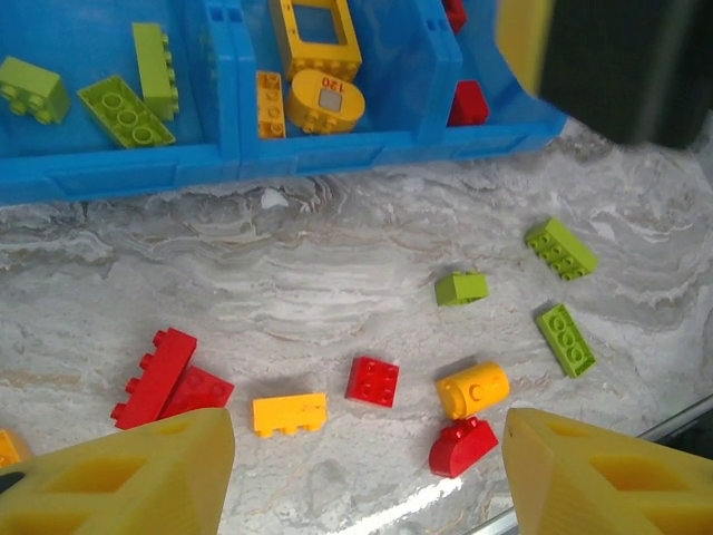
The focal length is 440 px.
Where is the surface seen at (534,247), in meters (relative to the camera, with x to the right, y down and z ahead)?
(0.169, -0.020, 0.429)

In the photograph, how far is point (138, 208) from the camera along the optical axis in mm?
317

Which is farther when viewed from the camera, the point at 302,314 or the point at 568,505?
the point at 302,314

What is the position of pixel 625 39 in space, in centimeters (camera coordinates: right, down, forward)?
(6.7, -5.8, 11.0)

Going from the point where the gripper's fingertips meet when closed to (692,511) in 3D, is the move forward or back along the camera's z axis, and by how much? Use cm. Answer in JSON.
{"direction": "back", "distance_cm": 3.7}

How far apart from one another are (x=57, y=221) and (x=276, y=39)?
0.771 feet

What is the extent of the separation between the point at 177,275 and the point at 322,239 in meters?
0.114

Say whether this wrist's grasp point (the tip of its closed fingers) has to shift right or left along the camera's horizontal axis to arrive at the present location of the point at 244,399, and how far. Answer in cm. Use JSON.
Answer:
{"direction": "left", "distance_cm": 8.3}

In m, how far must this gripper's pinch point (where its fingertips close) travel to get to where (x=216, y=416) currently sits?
0.031

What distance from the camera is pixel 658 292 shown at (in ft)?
1.578

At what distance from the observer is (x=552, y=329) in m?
0.403

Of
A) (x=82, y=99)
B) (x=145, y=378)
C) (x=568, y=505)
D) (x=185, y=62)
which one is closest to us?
(x=568, y=505)

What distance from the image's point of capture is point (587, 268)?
1.347 ft

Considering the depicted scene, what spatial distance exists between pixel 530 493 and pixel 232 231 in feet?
0.973

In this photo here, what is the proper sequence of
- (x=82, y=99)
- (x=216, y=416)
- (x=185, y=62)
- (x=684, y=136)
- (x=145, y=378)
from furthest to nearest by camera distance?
(x=185, y=62) → (x=82, y=99) → (x=145, y=378) → (x=684, y=136) → (x=216, y=416)

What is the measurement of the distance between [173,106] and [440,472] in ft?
1.112

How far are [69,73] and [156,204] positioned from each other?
0.394 ft

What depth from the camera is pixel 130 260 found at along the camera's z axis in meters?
0.305

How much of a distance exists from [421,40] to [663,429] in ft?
1.397

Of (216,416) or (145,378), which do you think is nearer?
(216,416)

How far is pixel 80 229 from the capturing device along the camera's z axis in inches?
11.79

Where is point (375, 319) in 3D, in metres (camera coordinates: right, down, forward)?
(0.011, 0.041, 0.356)

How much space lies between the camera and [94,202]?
0.307 metres

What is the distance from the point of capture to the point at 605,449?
7.0 centimetres

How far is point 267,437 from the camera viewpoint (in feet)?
0.990

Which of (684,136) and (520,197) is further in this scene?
(520,197)

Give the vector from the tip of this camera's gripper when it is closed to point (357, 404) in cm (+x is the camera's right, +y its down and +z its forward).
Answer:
(-0.5, 6.8, 23.7)
